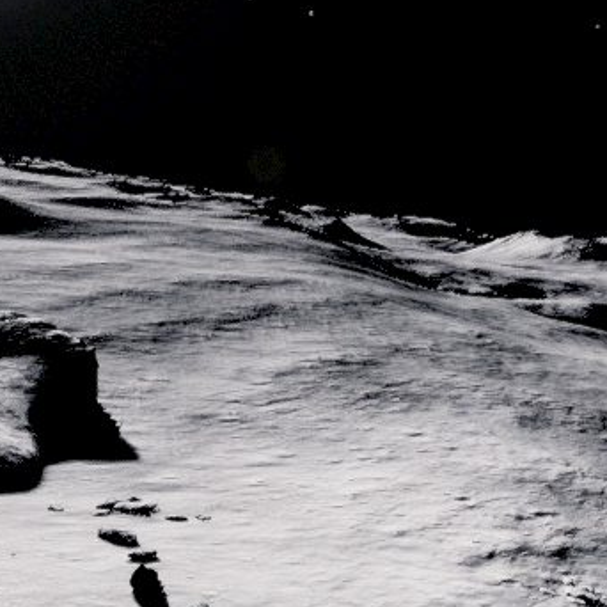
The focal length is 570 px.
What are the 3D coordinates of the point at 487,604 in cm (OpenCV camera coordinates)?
(507, 819, 1544)

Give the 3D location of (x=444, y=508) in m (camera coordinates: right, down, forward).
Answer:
(6.06, 8.67, 23.90)

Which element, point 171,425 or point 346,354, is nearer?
point 171,425

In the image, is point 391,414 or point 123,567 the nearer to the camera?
point 123,567

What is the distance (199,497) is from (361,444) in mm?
12850

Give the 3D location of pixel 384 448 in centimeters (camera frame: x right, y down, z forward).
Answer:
(488, 846, 3319)

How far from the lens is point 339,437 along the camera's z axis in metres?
35.2

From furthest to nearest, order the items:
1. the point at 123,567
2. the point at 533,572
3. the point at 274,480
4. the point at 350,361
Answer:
the point at 350,361 → the point at 274,480 → the point at 533,572 → the point at 123,567

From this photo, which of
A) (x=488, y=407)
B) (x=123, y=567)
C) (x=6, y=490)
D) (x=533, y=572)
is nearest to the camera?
(x=123, y=567)

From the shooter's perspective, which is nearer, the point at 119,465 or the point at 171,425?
the point at 119,465

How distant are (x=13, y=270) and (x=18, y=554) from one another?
76.1 metres

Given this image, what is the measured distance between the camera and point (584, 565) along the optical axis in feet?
64.8

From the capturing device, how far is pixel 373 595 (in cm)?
1502

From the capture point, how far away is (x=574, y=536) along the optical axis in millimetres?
22353

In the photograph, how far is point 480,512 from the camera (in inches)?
940

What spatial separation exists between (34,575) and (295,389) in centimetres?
3286

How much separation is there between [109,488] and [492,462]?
20034 millimetres

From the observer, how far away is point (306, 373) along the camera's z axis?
50772 millimetres

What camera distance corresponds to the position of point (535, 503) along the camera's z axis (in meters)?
25.5

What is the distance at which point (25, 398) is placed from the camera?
30964 mm

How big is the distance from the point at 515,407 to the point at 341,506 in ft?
90.2

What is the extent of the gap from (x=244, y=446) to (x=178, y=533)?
13956mm

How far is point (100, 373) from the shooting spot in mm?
47296
